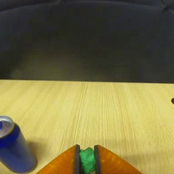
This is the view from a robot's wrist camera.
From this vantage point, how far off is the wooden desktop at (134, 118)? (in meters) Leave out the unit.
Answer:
0.316
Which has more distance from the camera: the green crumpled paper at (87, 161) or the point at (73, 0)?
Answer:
point at (73, 0)
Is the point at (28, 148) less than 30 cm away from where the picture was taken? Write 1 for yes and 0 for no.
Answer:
1
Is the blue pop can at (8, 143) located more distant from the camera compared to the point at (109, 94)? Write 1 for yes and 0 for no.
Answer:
0
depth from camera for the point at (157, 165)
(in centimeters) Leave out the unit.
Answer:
18.9
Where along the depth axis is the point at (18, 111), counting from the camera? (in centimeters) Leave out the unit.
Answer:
33.4
